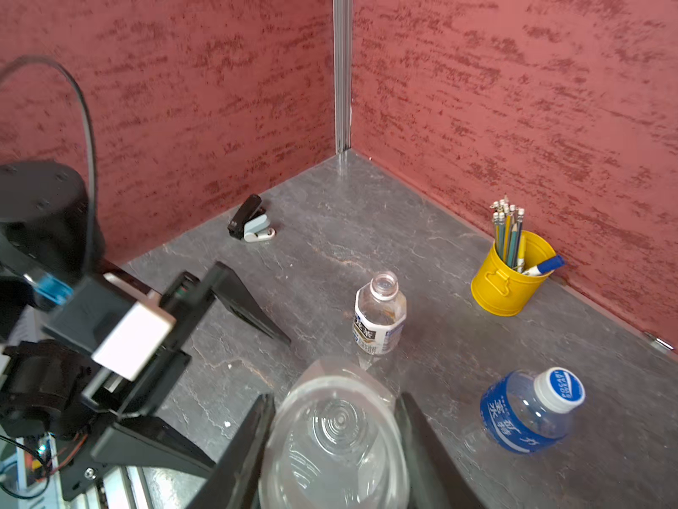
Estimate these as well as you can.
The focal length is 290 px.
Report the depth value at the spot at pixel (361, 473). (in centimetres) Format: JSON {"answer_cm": 8}
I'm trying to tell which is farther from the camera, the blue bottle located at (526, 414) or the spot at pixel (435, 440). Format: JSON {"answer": "blue bottle located at (526, 414)"}
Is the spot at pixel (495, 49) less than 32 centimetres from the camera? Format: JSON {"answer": false}
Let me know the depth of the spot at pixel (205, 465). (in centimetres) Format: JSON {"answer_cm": 20}
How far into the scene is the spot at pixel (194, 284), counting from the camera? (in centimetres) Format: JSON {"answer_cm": 22}
